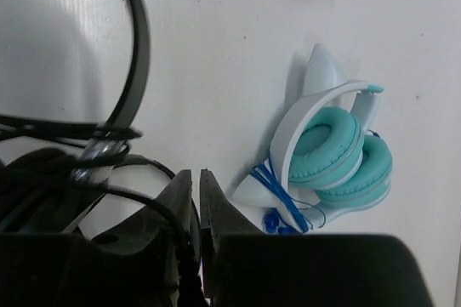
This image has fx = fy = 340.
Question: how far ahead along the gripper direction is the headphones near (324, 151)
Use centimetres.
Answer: It's 9.8 cm.

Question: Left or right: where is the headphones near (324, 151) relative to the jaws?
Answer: Pretty sure it's right.

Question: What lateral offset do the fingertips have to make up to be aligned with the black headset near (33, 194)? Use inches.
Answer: Roughly 2.8 in to the left.

